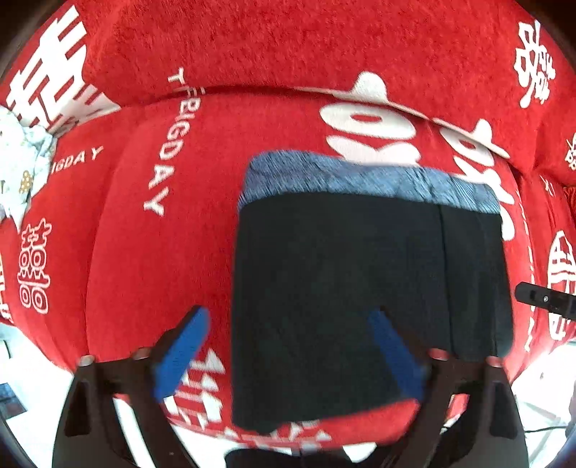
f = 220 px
Compute the depth of point column 271, row 337 in camera coordinates.
A: 133 mm B: 203 mm

A

Find the real distance, not the image one, between point column 271, row 337 and point column 318, row 327. In mm, please. Roughly is fine.

31 mm

In three-dimensional space, how far apart are point column 454, row 221 and point column 279, row 274?
A: 78 mm B: 160 mm C: 325 mm

B

From where the camera sits, does point column 359, row 104 lie nearer than point column 279, row 274?
A: No B: Yes

A

How far off is point column 318, row 327 from whoever took this picture?
A: 136 mm B: 259 mm

A

What's the depth of point column 454, row 221 in this frame?
A: 112 mm B: 158 mm

B

From where the camera sits, does point column 407, row 354 lie nearer than point column 121, row 273?
A: Yes B: No

A

